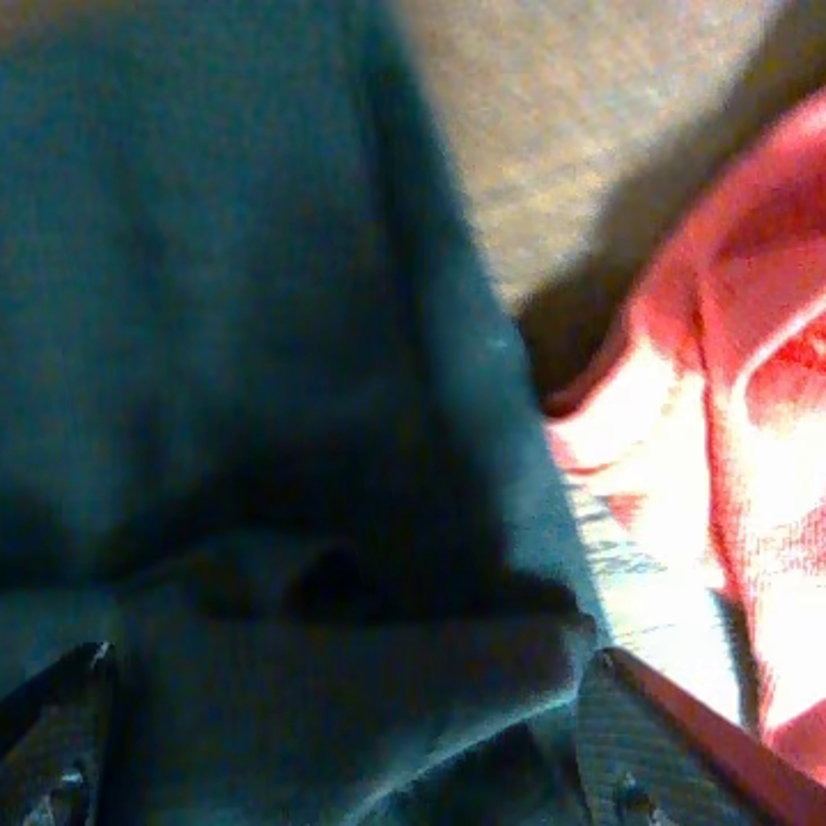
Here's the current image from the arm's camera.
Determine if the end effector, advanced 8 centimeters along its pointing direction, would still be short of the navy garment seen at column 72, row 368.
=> No
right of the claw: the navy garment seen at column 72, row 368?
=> No
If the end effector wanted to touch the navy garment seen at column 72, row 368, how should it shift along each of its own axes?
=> Left by 4.3 centimeters, then up by 3.0 centimeters, then forward by 3.5 centimeters
